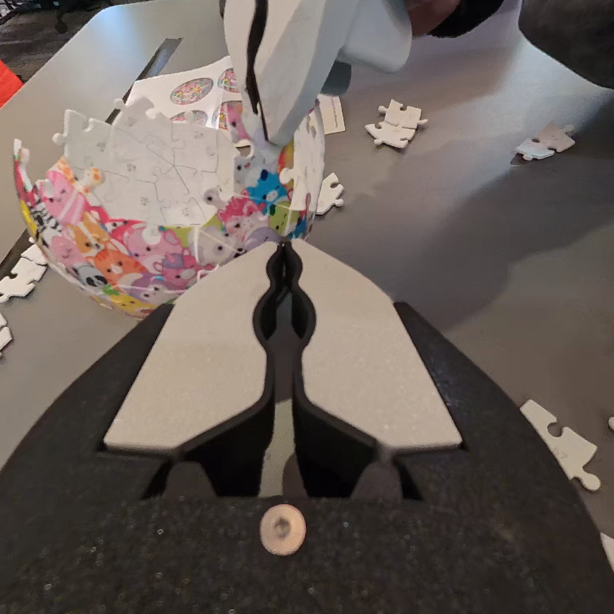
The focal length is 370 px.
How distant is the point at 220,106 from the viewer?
0.316m

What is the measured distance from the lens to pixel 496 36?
0.324 m

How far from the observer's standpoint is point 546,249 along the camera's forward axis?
210 millimetres

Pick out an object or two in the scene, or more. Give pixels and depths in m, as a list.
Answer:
- grey table (445, 212): 0.231 m

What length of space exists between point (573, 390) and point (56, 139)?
22.8 cm

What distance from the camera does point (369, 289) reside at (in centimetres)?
10.1

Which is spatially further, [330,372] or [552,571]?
[330,372]

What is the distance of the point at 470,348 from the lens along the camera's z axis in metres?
0.188

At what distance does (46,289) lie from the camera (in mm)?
239

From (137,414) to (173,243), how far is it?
0.065m

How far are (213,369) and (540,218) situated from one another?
0.221 metres

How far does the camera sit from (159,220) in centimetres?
11.4

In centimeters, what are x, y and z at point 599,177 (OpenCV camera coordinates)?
(17.8, -8.1, 23.0)

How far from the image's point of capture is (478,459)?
2.58 inches

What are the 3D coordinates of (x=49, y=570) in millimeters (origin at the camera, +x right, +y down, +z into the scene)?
(-32, 32, 47)

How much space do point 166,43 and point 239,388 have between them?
19.60 inches
